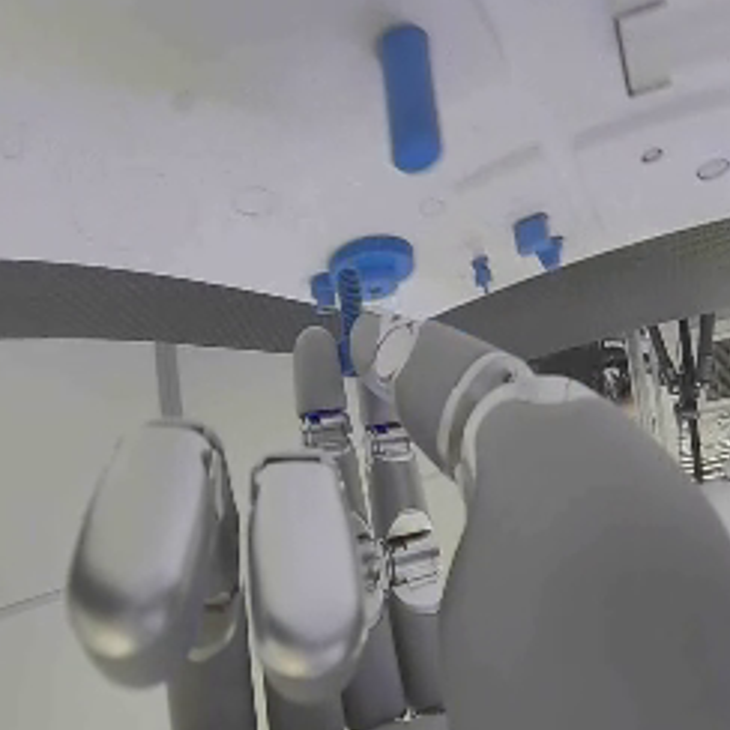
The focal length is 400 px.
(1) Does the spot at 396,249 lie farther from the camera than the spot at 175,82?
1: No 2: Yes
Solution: 2
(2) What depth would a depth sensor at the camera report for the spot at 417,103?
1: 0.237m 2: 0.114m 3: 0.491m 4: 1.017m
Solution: 2
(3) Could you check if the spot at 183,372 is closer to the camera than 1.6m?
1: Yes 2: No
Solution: 1
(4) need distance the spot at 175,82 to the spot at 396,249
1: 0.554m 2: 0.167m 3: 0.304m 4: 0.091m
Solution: 2
